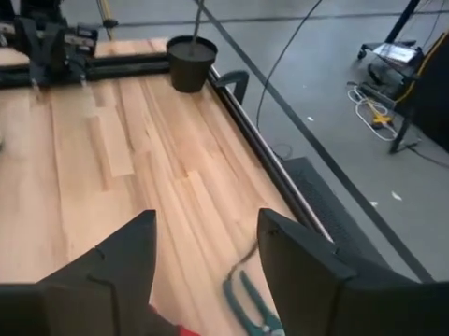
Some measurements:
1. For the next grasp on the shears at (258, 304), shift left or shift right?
Right.
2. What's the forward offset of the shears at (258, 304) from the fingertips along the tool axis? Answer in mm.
242 millimetres.
